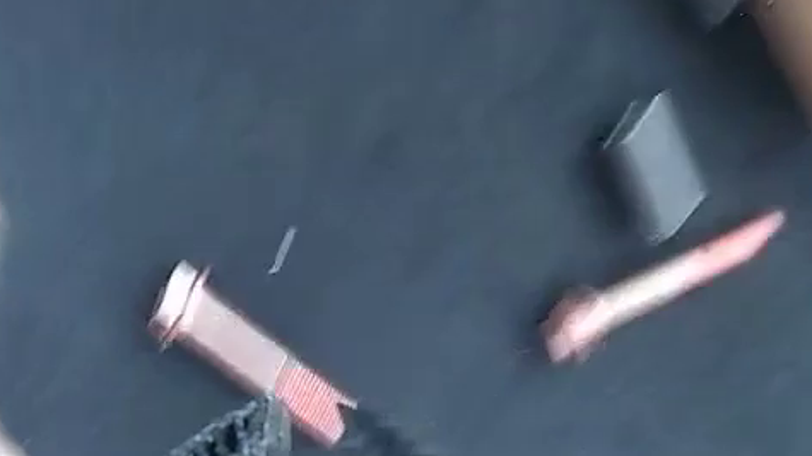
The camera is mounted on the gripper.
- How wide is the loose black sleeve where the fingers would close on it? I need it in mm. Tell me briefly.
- Around 24 mm, I'd say.
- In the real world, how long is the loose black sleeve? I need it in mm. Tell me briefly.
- Estimated 44 mm.
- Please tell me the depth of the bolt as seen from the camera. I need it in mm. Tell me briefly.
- Somewhere near 266 mm.
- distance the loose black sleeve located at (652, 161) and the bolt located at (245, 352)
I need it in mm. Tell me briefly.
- Around 147 mm, point to point.
